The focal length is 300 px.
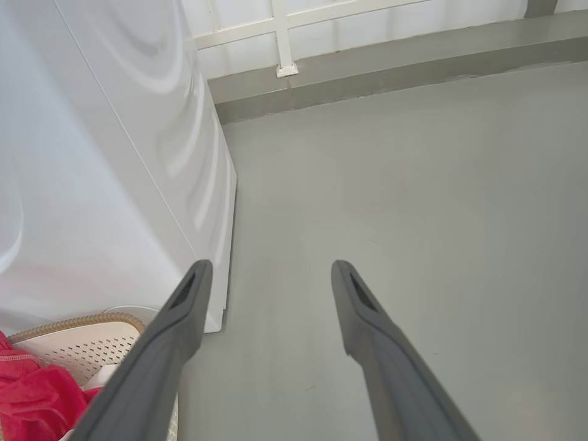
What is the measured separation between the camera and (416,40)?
1.23 m

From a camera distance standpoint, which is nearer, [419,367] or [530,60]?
[419,367]

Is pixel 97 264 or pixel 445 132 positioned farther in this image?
pixel 445 132

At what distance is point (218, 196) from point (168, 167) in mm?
232

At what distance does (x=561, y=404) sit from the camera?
1.311 ft

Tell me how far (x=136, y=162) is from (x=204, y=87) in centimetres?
41.5

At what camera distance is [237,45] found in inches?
46.03

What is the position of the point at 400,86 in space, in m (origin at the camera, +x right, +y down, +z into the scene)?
(0.363, -0.461, 1.115)

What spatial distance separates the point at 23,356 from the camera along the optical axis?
37.8 cm

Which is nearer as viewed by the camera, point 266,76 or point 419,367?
point 419,367

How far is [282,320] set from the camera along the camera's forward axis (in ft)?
1.74

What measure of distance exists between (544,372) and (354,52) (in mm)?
1175

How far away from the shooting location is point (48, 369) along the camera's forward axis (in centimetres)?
39.9

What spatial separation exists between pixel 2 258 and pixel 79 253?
0.391 feet

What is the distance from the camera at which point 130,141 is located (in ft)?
0.99

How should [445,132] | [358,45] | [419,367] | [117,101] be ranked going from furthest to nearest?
[358,45], [445,132], [117,101], [419,367]

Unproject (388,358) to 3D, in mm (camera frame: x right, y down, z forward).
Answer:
(22, 33, 72)

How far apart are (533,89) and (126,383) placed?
1.30 meters

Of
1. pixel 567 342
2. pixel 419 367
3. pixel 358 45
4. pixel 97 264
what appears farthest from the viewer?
pixel 358 45

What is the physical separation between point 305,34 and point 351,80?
12.60 inches

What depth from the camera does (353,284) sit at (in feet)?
0.33

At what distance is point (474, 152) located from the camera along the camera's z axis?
2.683 feet

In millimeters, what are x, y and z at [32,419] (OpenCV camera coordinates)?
(-383, 292, 368)
